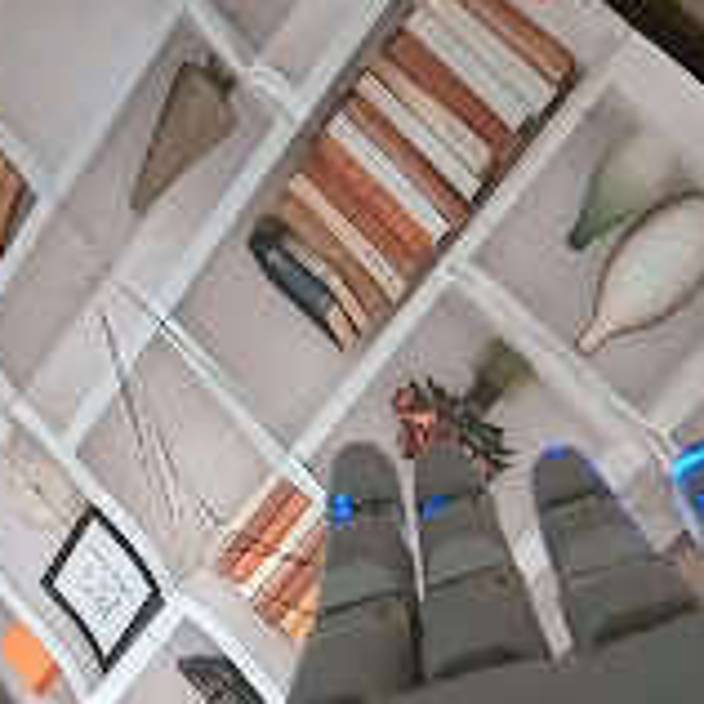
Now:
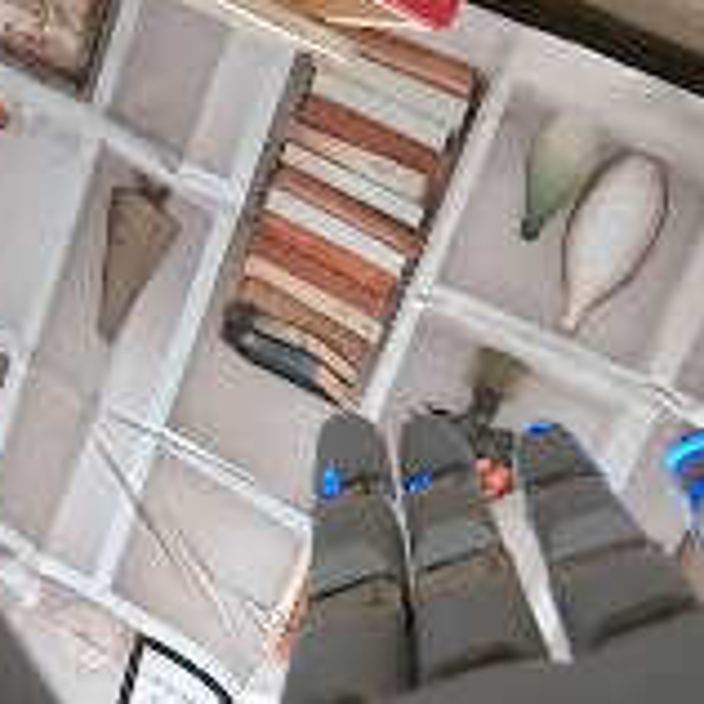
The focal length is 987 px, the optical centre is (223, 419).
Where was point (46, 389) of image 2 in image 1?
[64, 241]
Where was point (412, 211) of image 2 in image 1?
[468, 181]
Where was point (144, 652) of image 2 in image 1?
[90, 523]
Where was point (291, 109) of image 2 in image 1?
[380, 39]
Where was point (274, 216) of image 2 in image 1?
[331, 141]
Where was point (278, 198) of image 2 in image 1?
[341, 124]
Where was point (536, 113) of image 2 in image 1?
[620, 124]
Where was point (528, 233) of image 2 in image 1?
[574, 242]
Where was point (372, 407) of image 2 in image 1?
[372, 367]
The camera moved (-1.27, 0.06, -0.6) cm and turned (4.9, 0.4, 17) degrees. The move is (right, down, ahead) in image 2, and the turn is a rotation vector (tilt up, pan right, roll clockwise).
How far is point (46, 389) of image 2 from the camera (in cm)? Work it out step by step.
Match in image 1: (64, 241)
Lens distortion: small, but non-square pixels can throw off triangulation
Estimated depth ~ 90.3 cm
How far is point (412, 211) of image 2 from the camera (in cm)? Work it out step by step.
Match in image 1: (468, 181)
Lens distortion: small, but non-square pixels can throw off triangulation
Estimated depth ~ 74.6 cm
